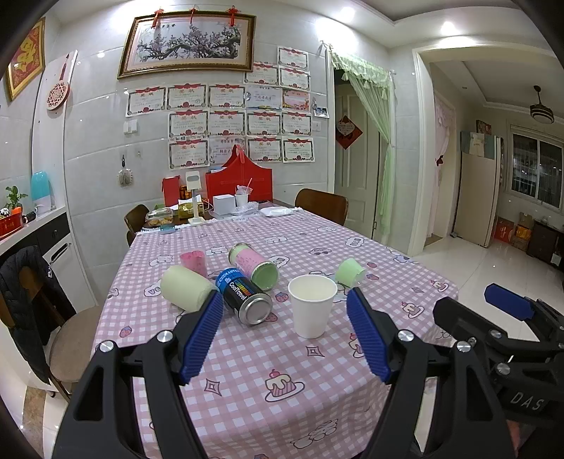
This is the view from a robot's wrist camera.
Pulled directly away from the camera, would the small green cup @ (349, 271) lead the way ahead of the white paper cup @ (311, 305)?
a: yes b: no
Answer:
a
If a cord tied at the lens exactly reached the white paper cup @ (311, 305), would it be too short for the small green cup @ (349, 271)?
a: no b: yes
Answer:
b
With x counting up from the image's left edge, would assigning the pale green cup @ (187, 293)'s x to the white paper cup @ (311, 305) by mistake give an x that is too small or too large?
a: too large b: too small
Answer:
b
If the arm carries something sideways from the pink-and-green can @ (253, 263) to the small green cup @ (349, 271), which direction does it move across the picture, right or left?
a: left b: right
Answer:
b
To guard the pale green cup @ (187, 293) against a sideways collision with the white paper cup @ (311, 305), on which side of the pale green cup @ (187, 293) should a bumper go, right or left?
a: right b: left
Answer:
a
